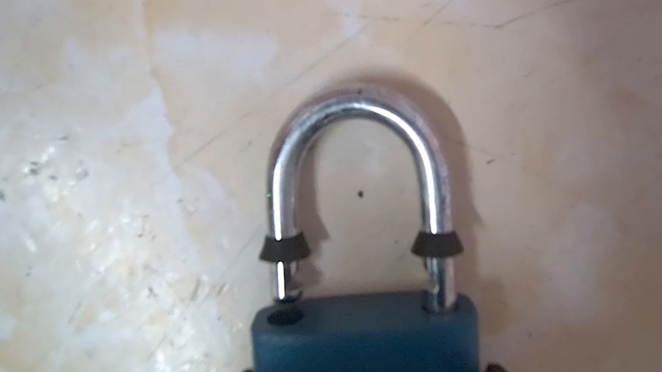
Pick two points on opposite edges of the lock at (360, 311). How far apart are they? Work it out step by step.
Real span ≈ 4.3 cm
Edge pixels: (256, 316), (473, 306)
Apparent span = √((473 − 256)² + (316 − 306)²) = 217 px
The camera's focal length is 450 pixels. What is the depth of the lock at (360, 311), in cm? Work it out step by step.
Depth = focal length × real span ÷ apparent span = 450 × 4.3 ÷ 217 = 8.9 cm
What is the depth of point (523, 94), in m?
0.096
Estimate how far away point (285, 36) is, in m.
0.093
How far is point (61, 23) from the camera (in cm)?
9.0
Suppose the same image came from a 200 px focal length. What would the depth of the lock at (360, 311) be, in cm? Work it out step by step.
Depth = focal length × real span ÷ apparent span = 200 × 4.3 ÷ 217 = 4.0 cm
